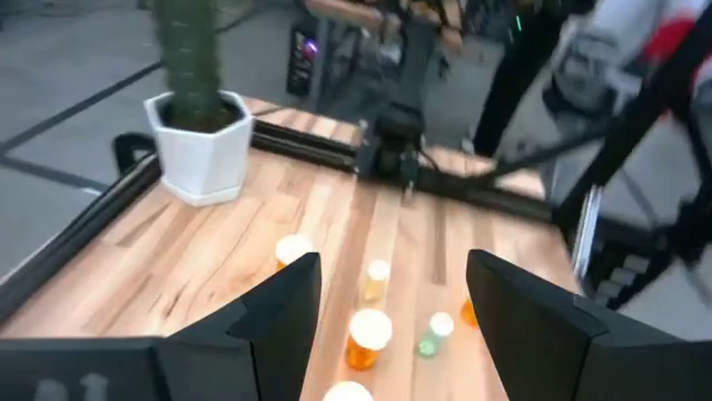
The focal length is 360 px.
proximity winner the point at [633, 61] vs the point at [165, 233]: point at [165, 233]
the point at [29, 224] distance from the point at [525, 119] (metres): 2.98
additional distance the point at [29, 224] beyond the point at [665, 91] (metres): 1.01
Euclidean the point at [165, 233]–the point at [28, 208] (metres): 1.64
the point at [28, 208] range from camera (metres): 1.61
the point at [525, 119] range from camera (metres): 2.66
